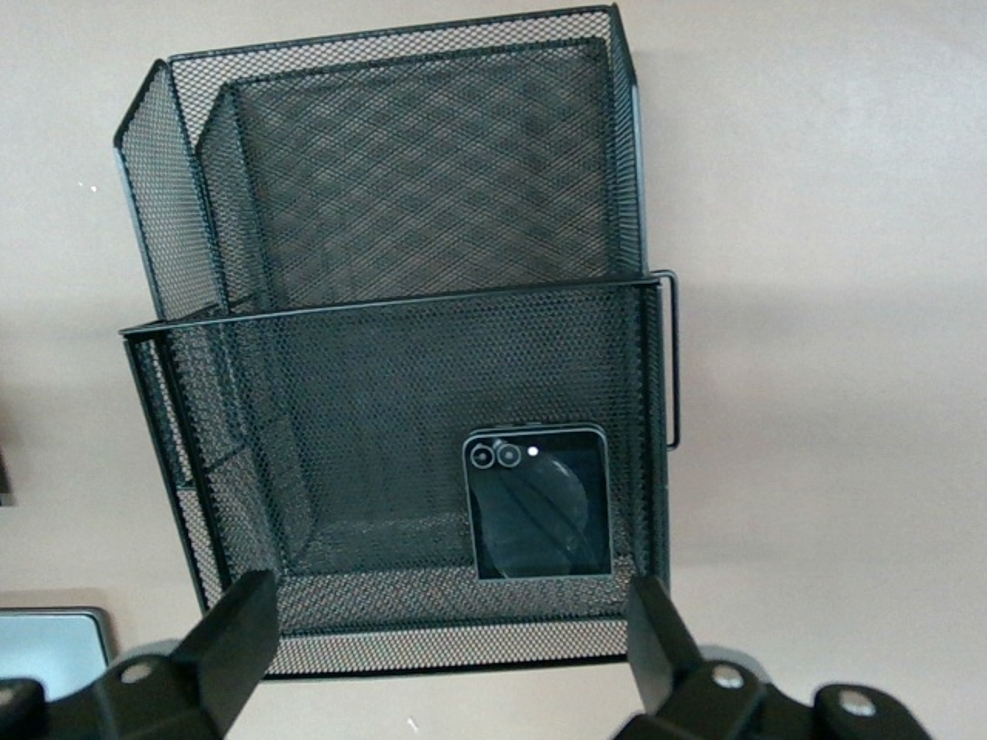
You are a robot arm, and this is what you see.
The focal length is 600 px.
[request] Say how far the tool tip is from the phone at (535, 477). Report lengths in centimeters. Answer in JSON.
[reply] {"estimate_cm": 13.8}
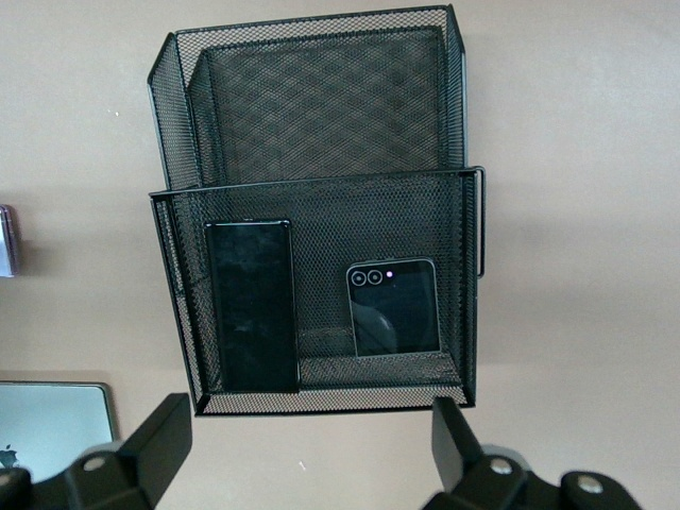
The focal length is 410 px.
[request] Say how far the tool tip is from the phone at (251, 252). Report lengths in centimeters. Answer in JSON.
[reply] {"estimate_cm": 20.0}
